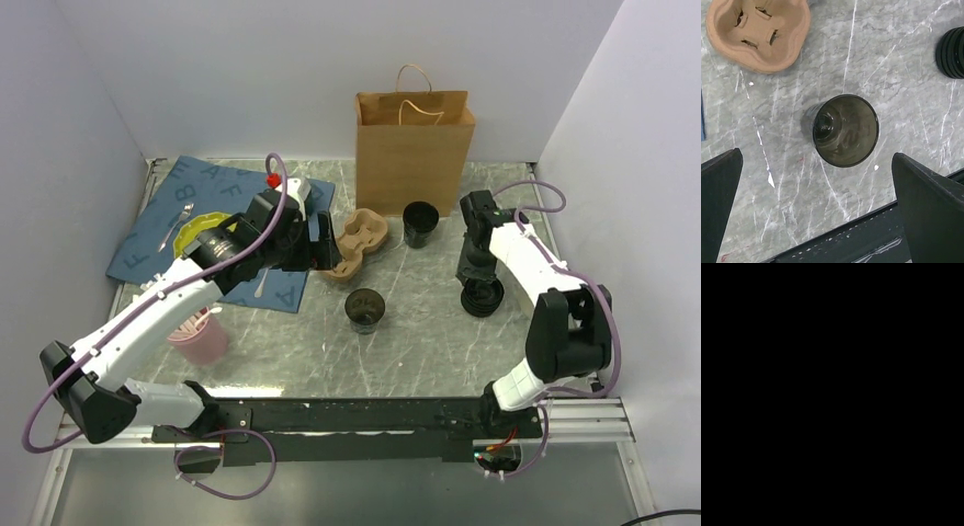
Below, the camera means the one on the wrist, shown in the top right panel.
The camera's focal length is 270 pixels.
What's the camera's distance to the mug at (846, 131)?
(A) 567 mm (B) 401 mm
(B)
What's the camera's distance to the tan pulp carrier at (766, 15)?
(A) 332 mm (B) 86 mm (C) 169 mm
(A)
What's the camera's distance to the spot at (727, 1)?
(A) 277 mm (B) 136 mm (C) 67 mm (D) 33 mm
(A)
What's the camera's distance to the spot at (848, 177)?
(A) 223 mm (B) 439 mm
(B)
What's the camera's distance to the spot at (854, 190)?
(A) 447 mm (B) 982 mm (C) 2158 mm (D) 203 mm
(A)
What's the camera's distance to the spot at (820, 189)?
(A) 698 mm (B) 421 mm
(B)
